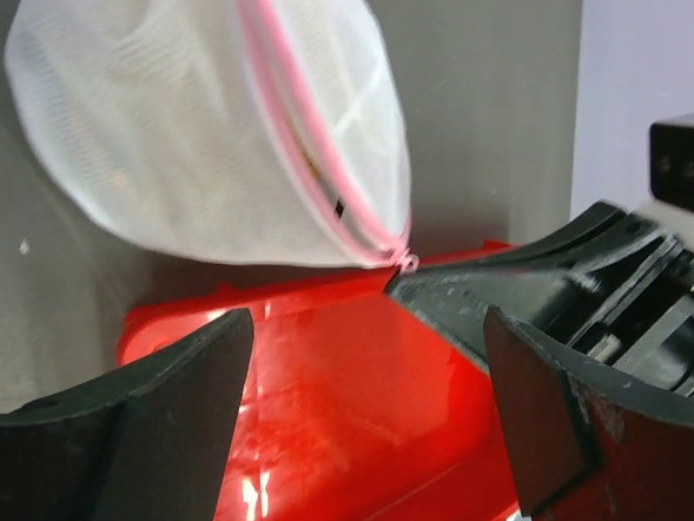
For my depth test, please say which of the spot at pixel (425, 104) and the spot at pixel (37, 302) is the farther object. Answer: the spot at pixel (425, 104)
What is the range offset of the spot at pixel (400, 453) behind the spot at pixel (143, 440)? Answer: 386 millimeters
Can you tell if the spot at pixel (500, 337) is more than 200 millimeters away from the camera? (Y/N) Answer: N
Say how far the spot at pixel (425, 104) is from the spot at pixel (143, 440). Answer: 386 millimeters
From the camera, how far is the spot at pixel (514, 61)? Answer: 474 millimeters
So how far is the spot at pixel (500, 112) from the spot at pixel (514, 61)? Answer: 56 millimeters
